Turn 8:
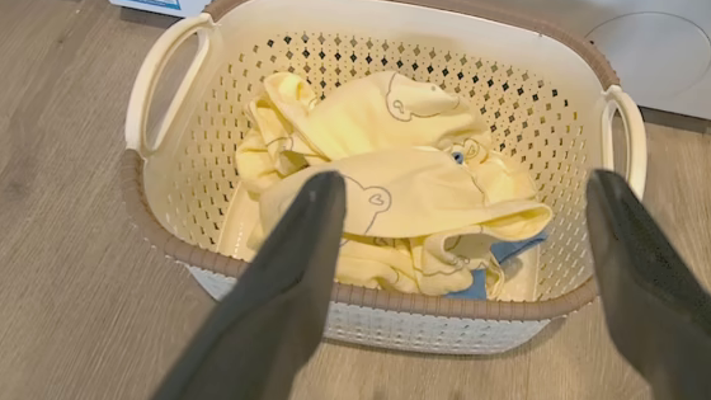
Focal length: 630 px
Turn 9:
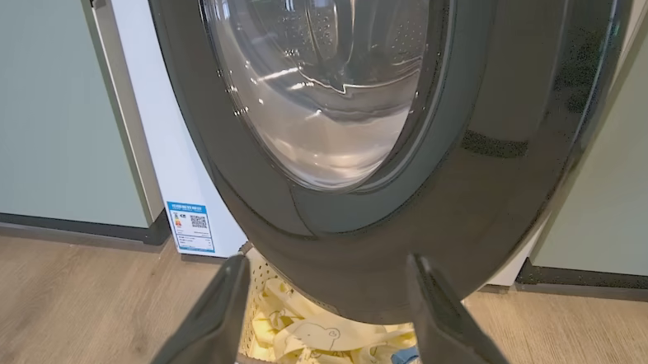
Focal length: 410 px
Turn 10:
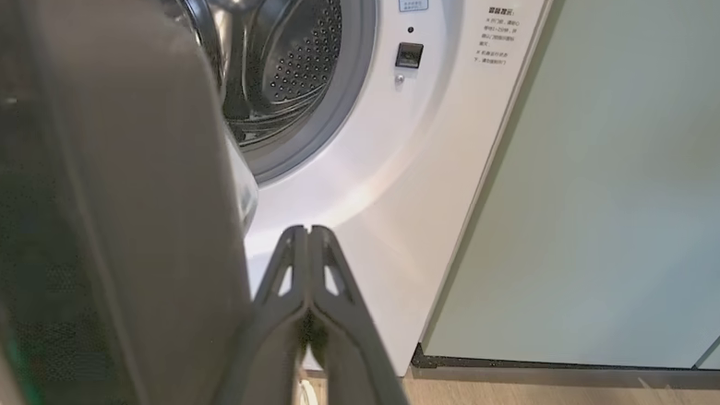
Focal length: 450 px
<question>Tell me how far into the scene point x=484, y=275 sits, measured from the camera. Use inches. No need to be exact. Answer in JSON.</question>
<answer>{"result_in": 23}</answer>
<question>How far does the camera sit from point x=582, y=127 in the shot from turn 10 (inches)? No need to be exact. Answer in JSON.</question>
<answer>{"result_in": 18}</answer>
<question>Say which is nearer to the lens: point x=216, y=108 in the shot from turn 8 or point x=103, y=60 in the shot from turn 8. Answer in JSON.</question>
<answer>{"result": "point x=216, y=108 in the shot from turn 8"}</answer>
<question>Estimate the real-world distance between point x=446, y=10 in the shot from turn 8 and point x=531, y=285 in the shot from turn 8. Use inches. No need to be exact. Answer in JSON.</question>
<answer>{"result_in": 8}</answer>
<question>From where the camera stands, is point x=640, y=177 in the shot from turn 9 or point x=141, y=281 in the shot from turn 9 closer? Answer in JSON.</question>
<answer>{"result": "point x=640, y=177 in the shot from turn 9"}</answer>
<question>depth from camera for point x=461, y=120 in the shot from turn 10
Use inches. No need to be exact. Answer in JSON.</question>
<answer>{"result_in": 17}</answer>
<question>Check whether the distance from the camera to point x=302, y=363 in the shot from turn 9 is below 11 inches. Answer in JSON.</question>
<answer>{"result": false}</answer>
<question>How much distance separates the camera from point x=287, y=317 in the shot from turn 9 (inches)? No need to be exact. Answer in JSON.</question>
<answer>{"result_in": 22}</answer>
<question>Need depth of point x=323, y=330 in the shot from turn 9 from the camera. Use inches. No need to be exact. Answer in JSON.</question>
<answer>{"result_in": 20}</answer>
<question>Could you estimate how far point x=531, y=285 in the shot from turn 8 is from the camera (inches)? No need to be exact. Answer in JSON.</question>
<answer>{"result_in": 18}</answer>
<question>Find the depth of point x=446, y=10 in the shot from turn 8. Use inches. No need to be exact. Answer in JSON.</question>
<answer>{"result_in": 18}</answer>
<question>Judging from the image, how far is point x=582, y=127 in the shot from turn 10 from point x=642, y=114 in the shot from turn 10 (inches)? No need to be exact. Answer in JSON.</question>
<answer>{"result_in": 2}</answer>
